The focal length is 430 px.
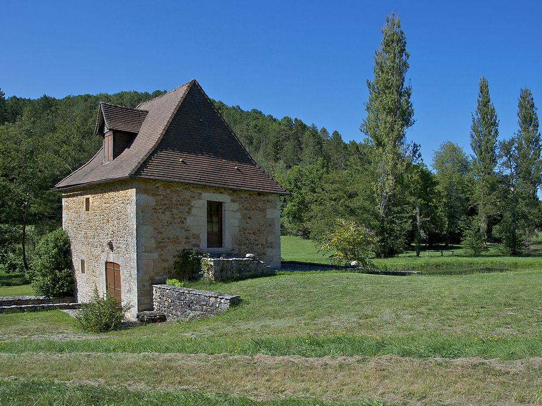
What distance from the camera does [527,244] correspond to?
4074cm

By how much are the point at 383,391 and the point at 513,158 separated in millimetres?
44335

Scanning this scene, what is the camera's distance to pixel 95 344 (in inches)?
309

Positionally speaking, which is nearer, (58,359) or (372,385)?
(372,385)

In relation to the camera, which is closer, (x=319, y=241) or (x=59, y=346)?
(x=59, y=346)

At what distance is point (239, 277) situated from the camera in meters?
14.6

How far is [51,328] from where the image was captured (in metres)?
11.7

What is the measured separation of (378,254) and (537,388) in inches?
1219

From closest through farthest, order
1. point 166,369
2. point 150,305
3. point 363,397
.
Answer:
point 363,397 → point 166,369 → point 150,305

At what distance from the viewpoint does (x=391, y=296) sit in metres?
11.3

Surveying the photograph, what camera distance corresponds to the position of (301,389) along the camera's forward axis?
16.3 ft

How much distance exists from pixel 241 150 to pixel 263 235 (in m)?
3.73

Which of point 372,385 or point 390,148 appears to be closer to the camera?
point 372,385

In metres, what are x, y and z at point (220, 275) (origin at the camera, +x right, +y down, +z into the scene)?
(-1.65, 2.39, 14.16)

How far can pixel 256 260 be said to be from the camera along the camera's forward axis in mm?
15321

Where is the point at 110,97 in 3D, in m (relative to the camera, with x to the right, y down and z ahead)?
(-24.59, -16.17, 65.45)

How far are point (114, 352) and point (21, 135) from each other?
31.7m

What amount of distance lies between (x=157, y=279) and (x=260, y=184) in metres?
5.58

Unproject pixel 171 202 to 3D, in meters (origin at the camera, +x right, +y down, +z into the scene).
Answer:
(-3.43, -0.03, 14.71)

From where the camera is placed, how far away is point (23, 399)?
14.6 feet

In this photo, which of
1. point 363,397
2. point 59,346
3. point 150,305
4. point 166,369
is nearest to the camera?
point 363,397

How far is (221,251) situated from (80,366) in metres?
10.1

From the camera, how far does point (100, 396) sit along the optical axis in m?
4.56
